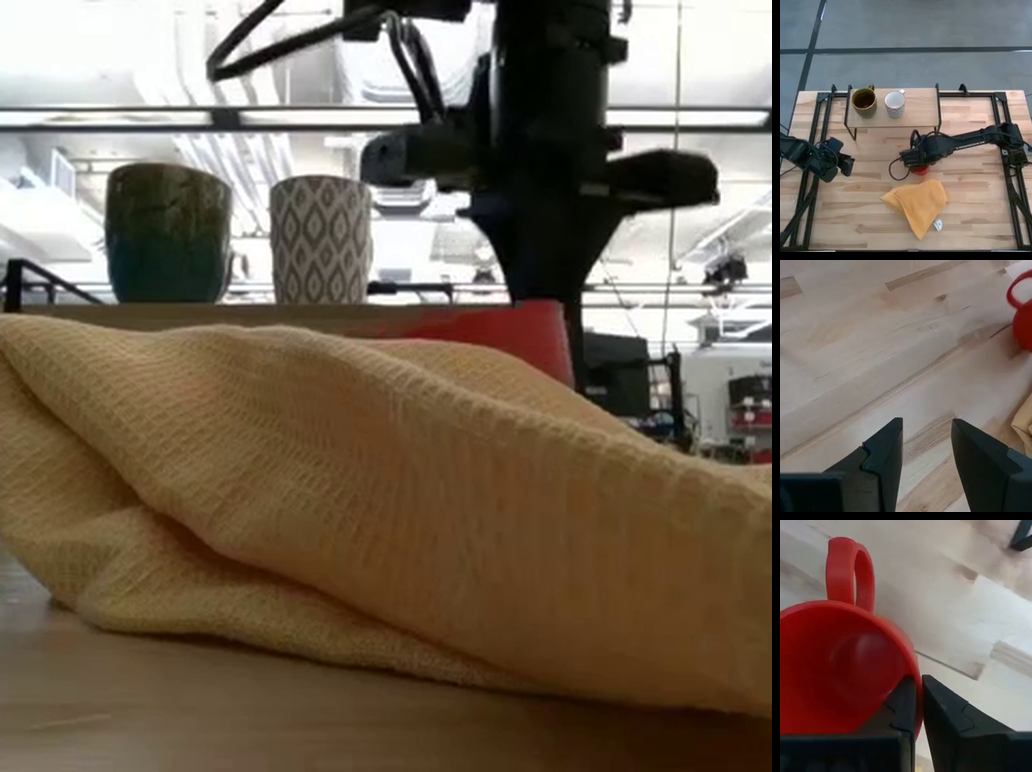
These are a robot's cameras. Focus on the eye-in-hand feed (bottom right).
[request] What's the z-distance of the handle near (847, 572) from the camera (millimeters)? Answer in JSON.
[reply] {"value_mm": 98}
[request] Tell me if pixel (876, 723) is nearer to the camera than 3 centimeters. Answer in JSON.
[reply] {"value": false}
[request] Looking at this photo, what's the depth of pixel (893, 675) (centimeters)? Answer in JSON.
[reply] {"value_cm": 15.2}
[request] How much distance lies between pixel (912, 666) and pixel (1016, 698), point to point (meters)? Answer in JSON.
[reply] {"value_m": 0.177}
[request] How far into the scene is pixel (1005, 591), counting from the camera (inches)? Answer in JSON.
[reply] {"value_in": 8.3}
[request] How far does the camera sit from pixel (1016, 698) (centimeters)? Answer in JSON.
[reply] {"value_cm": 22.7}
